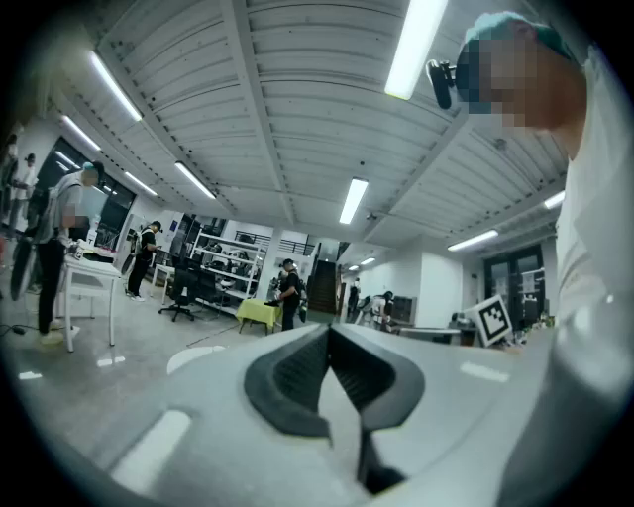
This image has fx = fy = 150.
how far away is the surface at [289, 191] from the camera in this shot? 2.83 m
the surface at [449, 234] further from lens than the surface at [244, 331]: yep
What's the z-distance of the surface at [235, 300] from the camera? 3.66 m
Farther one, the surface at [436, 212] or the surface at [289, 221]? the surface at [289, 221]
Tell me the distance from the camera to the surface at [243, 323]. 2.55 m
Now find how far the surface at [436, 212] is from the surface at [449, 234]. 1.11 m
